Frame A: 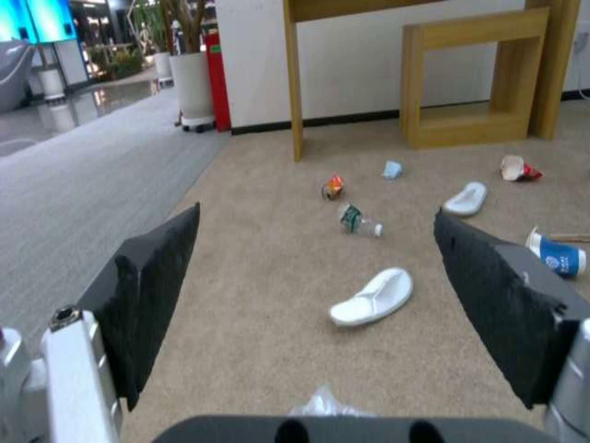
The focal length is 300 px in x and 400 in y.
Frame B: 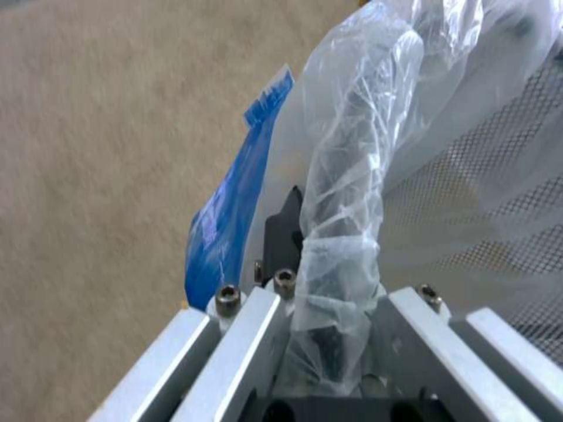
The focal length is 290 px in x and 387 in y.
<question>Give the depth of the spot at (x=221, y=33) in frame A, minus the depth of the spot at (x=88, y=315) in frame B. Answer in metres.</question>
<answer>1.61 meters.</answer>
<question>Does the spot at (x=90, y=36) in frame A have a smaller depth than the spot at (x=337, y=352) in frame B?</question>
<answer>Nope.</answer>
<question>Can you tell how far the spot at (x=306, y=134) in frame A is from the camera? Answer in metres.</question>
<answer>2.05 meters.</answer>
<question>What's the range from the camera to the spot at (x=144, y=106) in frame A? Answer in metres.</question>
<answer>3.91 meters.</answer>
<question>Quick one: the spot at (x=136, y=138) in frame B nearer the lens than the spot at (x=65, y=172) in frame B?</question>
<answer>Nope.</answer>
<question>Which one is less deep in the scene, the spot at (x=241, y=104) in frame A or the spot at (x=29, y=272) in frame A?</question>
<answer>The spot at (x=29, y=272) in frame A.</answer>
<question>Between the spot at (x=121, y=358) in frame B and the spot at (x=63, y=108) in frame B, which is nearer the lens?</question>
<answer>The spot at (x=121, y=358) in frame B.</answer>
